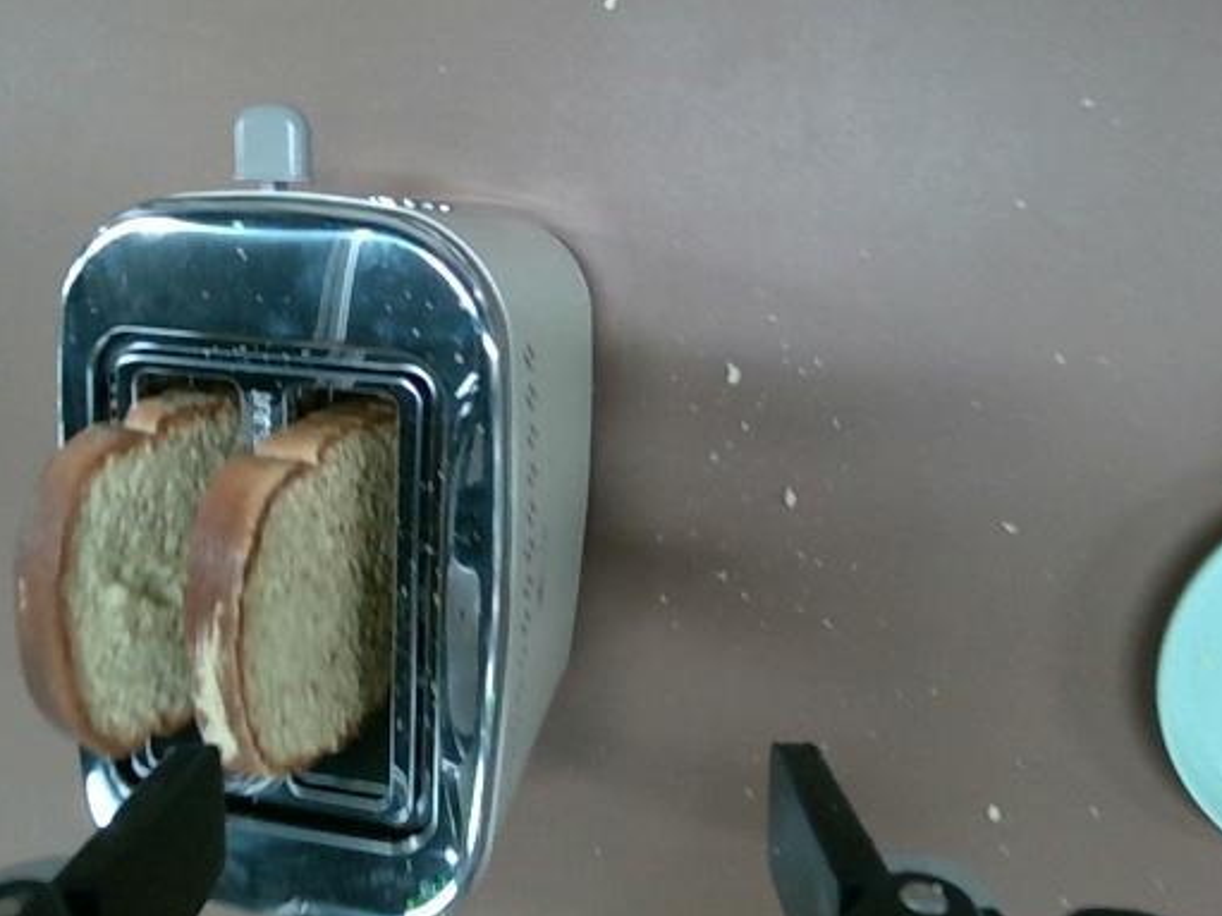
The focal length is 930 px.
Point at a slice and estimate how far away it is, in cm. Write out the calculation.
Location: (292, 556)
Opposite edges: (291, 426), (291, 771)
Size in the image = 771 − 426 = 345 px
True size ≈ 10.4 cm
Depth = focal length × true size / size in the image = 930 × 10.4 / 345 = 28.0 cm
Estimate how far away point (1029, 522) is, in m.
0.43
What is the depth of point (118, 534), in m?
0.27
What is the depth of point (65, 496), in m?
0.26
